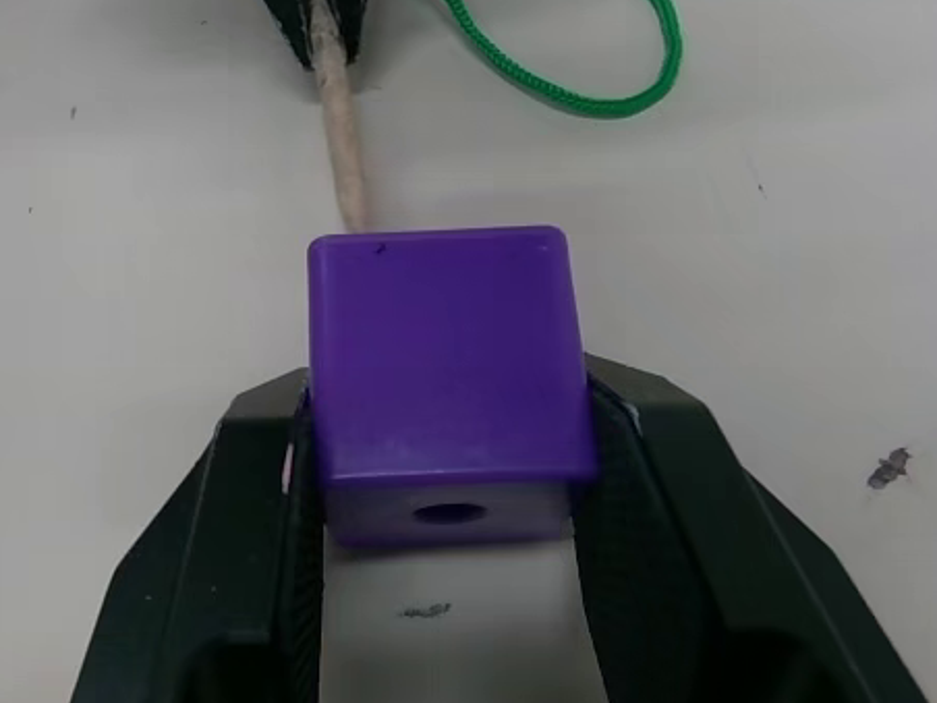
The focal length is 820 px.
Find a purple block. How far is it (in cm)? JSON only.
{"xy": [448, 380], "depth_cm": 8.1}
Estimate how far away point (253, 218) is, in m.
0.121
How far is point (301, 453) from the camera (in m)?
0.074
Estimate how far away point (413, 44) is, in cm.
13.5
